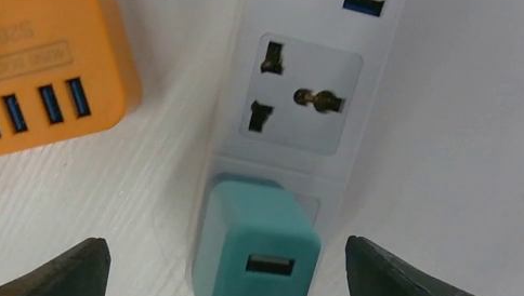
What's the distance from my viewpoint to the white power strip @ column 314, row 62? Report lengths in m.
0.154 m
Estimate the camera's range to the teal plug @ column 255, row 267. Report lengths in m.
0.119 m
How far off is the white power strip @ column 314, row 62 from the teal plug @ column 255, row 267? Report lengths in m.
0.070 m
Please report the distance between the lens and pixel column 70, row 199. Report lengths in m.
0.186 m
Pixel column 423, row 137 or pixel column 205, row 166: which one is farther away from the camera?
pixel column 423, row 137
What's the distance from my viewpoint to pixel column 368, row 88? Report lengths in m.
0.158 m
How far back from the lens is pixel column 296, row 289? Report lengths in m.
0.120 m
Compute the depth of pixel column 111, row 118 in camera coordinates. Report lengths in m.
0.151 m
